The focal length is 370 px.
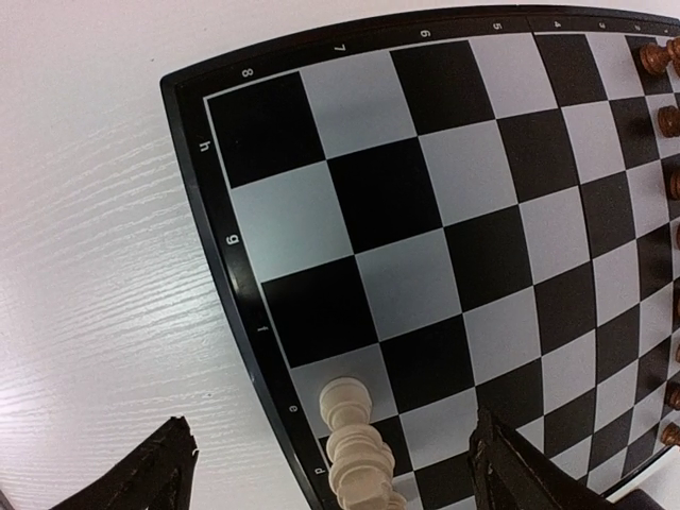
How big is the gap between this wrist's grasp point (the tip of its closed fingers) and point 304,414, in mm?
32

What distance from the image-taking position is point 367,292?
0.120 meters

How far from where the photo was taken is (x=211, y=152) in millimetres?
110

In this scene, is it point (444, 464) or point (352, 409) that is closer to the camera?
point (352, 409)

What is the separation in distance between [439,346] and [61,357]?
0.161m

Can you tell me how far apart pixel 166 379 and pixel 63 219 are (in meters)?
0.080

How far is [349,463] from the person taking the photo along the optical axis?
8.7 centimetres

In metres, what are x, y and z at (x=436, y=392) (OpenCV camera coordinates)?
(0.039, 0.051, 0.127)

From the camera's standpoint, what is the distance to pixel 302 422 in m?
0.124

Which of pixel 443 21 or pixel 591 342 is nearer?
pixel 443 21

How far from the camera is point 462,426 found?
5.13 inches

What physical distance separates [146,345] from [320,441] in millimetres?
79

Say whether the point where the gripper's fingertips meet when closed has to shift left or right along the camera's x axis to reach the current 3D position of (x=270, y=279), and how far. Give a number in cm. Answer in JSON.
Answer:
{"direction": "left", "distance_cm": 1.9}

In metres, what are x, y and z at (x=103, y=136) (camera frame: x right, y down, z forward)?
(-0.090, -0.047, 0.120)

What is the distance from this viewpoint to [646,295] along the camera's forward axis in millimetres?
131

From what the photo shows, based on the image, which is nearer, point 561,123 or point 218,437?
point 561,123

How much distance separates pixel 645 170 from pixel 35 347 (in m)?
0.296

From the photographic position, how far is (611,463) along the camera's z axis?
14.6 centimetres

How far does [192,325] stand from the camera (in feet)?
0.434

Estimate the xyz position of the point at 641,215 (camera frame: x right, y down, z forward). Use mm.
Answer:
(142, -19, 126)

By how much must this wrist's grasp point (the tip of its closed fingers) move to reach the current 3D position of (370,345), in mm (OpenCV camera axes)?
(14, -21, 29)

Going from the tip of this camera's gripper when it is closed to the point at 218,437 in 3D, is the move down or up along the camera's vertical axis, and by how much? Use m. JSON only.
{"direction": "down", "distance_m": 0.026}

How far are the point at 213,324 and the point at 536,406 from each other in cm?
13.9

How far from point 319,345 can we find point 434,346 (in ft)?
0.134

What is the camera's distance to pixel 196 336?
13.3 cm
